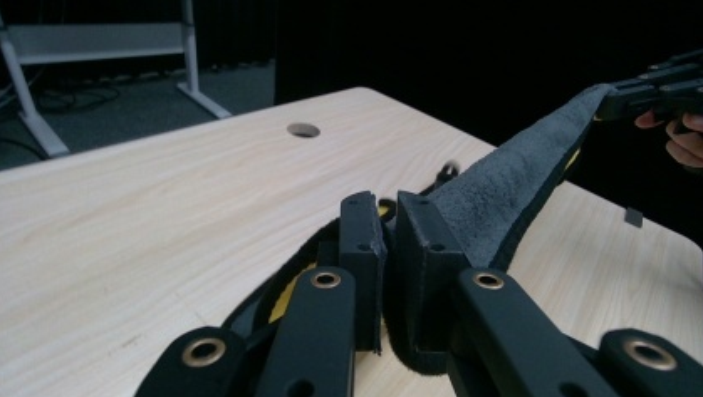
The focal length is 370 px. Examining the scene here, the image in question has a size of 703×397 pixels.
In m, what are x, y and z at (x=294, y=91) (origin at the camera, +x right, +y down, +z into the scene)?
(-0.260, -0.492, 1.665)

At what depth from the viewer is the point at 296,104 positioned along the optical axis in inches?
24.55

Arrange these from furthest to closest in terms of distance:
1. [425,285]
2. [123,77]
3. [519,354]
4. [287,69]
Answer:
[123,77]
[287,69]
[425,285]
[519,354]

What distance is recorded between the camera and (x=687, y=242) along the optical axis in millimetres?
487

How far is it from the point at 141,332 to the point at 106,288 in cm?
5.3

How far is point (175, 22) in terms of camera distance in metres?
1.949

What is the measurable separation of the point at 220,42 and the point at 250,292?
8.570ft

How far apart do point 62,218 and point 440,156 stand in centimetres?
46.7

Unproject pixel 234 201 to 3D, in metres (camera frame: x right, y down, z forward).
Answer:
(-0.126, 0.004, 0.391)

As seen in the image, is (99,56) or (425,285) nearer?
(425,285)

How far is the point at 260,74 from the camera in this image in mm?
2619

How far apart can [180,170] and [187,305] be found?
0.637 ft

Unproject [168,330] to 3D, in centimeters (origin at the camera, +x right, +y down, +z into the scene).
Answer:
(-13.3, 9.6, 26.3)

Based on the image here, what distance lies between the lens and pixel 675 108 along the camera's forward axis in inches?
11.62

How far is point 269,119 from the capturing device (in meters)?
0.560

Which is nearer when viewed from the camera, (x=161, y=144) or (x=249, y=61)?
(x=161, y=144)

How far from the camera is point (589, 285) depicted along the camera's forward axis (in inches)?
15.07

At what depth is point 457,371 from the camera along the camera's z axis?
0.071 m

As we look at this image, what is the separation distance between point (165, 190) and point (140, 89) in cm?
209.3

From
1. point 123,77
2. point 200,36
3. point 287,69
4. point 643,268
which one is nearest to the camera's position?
point 643,268

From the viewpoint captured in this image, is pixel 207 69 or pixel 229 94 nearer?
pixel 229 94

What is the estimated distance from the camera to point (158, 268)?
306mm
